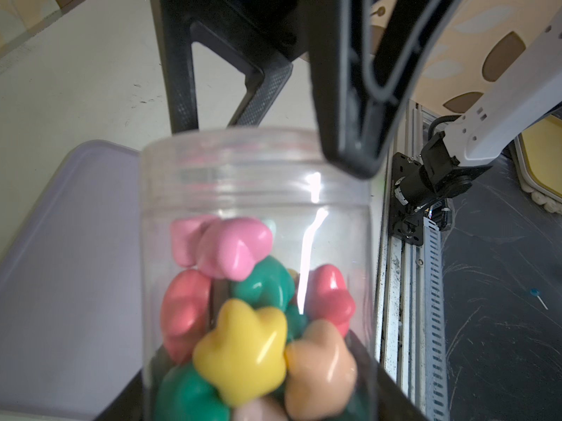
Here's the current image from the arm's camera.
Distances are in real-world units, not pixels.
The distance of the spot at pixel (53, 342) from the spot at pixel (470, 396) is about fifty-eight centimetres.
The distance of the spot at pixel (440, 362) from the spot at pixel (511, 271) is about twenty-eight centimetres.
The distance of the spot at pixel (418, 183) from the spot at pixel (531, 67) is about twenty centimetres.
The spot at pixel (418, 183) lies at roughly forty-five centimetres from the camera.
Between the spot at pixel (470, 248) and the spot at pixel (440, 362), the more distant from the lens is the spot at pixel (470, 248).
